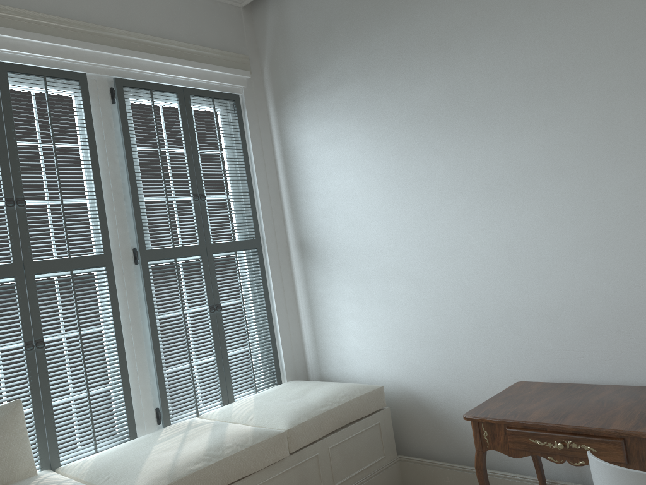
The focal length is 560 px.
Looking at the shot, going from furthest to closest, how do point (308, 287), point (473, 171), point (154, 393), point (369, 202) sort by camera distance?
1. point (308, 287)
2. point (369, 202)
3. point (154, 393)
4. point (473, 171)

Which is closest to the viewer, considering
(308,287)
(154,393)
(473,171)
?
(473,171)

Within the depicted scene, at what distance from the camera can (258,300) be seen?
3.66 metres

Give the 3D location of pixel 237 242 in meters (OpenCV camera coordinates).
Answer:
(-0.54, 0.00, 3.52)

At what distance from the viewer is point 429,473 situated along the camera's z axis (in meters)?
3.08

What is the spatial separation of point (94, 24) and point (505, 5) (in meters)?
2.12

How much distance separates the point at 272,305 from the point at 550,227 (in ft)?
6.09

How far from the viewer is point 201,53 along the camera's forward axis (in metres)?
3.53

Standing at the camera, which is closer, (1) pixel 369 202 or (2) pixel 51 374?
(2) pixel 51 374

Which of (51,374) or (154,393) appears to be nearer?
(51,374)

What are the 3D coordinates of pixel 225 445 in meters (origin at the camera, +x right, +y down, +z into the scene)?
(-0.43, 0.89, 2.45)

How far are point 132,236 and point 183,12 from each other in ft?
4.82

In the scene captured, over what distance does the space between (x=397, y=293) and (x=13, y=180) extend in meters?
2.07

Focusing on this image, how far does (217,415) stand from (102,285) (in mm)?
942

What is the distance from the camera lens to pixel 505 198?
2.75 metres

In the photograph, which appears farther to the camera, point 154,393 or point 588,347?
point 154,393

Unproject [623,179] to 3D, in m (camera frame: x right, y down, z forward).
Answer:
(1.28, -0.27, 2.38)

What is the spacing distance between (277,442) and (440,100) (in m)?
1.89

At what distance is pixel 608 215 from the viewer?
2.43 metres

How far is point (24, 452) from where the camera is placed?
2404 millimetres

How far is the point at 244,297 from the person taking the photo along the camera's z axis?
3531 millimetres

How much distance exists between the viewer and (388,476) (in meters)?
3.12

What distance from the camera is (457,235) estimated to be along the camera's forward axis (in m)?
2.94
